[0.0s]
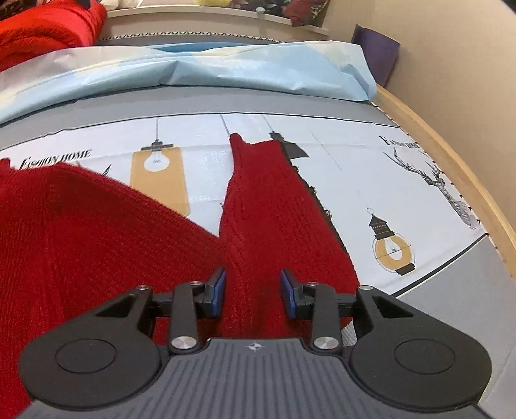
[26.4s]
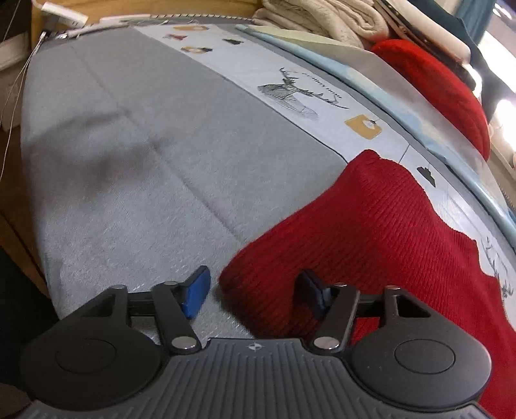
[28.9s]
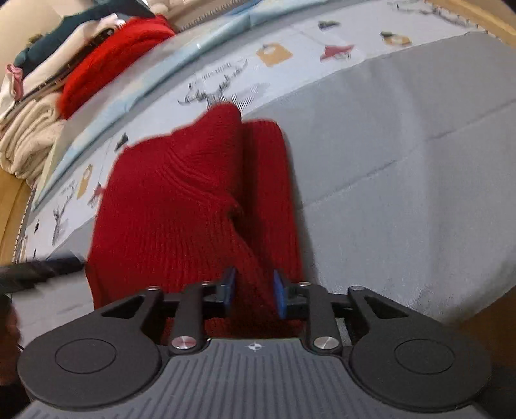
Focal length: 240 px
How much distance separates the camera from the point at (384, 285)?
18.4 cm
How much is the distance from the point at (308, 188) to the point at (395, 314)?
20.2 cm
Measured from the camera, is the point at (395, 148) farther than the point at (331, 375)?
Yes
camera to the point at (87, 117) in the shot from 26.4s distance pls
23.5 cm
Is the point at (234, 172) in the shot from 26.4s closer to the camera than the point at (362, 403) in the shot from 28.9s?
No
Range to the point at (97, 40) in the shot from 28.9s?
62.2 cm
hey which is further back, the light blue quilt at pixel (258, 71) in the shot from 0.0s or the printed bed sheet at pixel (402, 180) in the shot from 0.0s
The light blue quilt
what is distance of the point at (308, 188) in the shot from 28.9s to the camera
26.2 cm
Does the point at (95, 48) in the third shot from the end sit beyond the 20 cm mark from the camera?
Yes
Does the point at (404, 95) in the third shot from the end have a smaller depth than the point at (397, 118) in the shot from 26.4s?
No
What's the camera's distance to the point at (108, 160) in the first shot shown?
24.2 cm
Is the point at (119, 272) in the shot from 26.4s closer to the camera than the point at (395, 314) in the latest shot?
No
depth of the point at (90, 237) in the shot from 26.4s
15.6 cm
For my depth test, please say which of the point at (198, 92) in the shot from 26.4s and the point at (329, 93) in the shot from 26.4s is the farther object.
The point at (329, 93) in the shot from 26.4s
